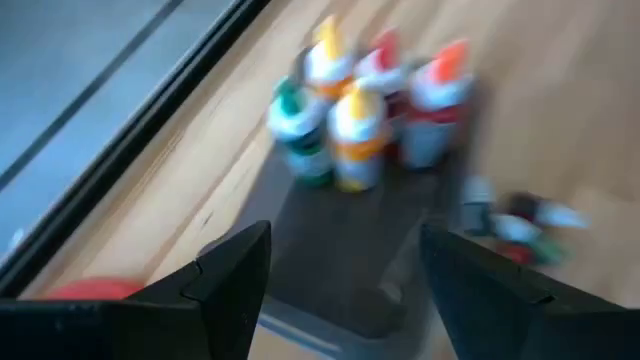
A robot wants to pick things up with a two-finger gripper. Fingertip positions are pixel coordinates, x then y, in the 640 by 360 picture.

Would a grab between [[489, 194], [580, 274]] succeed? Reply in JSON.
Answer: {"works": false, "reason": "finger_hits_object"}

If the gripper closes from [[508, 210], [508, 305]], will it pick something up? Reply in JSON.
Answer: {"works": false, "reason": "finger_hits_object"}

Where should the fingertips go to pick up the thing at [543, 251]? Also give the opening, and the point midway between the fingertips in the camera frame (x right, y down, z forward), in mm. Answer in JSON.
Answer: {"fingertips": [[490, 275], [536, 177]], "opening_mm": 89, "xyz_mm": [146, 32, 244]}

